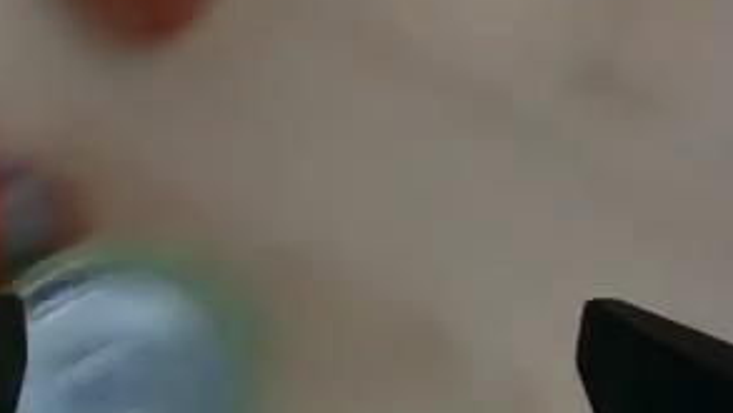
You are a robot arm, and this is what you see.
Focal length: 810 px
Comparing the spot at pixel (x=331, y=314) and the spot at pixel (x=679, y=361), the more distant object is the spot at pixel (x=331, y=314).
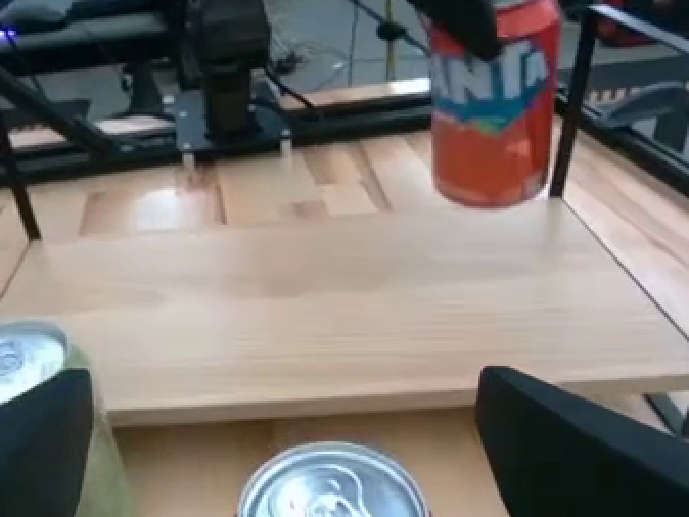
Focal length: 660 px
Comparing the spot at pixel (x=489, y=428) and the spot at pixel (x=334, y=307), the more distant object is the spot at pixel (x=334, y=307).
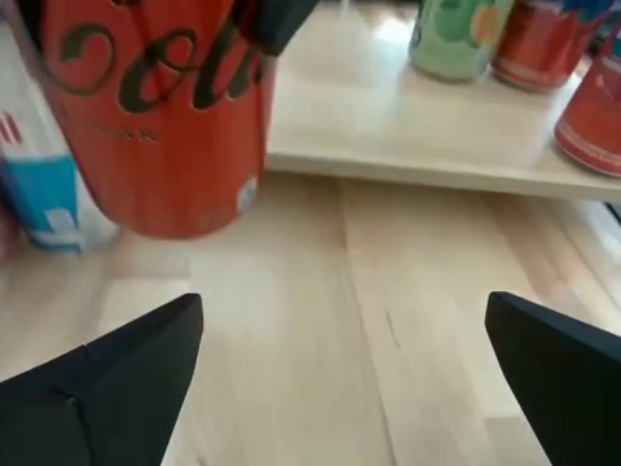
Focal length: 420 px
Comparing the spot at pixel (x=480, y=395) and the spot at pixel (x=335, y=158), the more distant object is the spot at pixel (x=335, y=158).
